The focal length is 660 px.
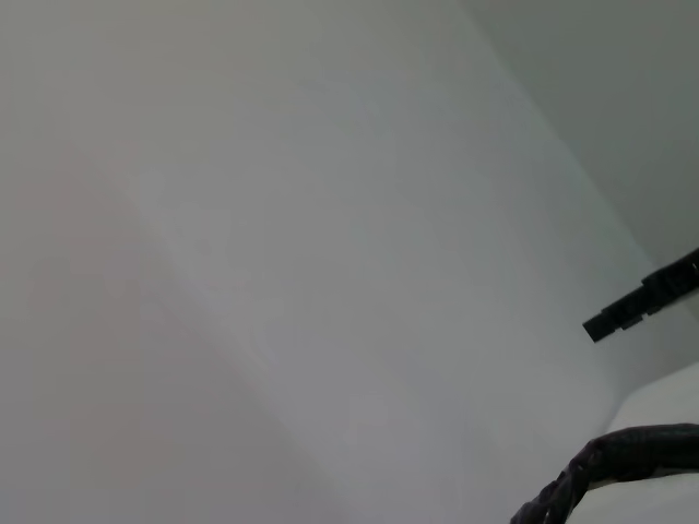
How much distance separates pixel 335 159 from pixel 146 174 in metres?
0.152

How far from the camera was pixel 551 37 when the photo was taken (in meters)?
0.649

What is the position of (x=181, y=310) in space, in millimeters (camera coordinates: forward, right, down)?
(423, -102, 29)

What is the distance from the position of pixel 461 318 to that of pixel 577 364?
12.2cm

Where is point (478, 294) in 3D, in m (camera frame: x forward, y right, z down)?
(0.551, 0.113, 0.024)

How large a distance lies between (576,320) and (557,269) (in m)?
0.049

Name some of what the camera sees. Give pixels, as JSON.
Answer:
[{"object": "handle", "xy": [613, 459]}]

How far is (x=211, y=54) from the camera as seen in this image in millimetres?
504

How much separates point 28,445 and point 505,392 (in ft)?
1.114

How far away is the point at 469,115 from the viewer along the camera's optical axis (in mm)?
623

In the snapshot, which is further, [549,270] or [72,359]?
[549,270]

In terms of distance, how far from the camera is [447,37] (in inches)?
25.47

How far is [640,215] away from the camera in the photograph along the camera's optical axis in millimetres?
664

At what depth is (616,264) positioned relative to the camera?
648 millimetres

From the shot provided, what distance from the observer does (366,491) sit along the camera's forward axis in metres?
0.437

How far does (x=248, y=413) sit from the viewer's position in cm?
41.9

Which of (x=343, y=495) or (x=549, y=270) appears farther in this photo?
(x=549, y=270)
